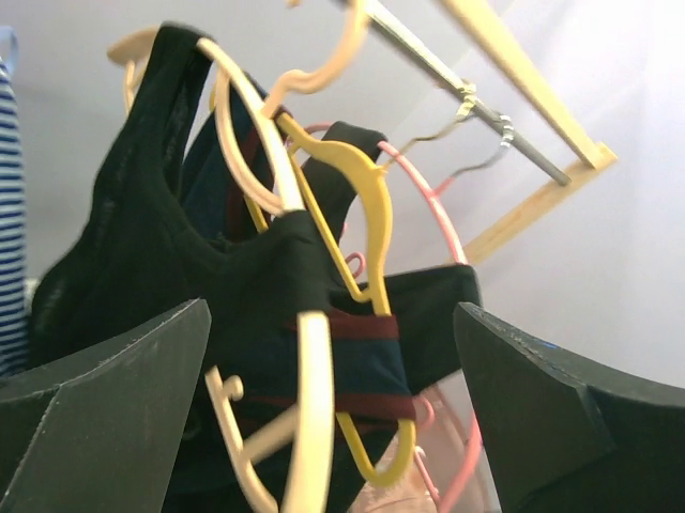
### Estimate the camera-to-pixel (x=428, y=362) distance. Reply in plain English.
The distance between the lens and pixel (x=428, y=362) is 12.3 inches.

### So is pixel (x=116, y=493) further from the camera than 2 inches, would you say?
Yes

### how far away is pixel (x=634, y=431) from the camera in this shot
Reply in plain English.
Seen from the camera, pixel (x=634, y=431) lies at a depth of 2.4 inches.

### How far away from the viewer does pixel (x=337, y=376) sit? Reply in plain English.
The distance between the lens and pixel (x=337, y=376) is 12.5 inches.

